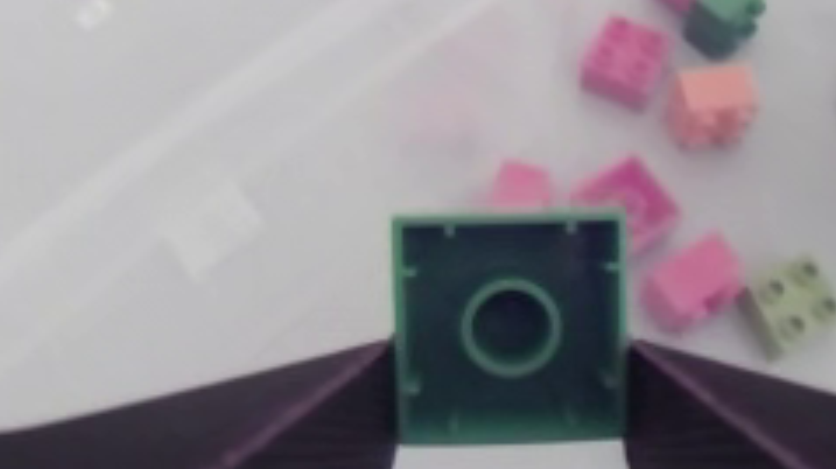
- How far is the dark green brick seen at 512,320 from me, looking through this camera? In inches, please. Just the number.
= 4.1
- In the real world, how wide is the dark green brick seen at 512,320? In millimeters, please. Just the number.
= 31
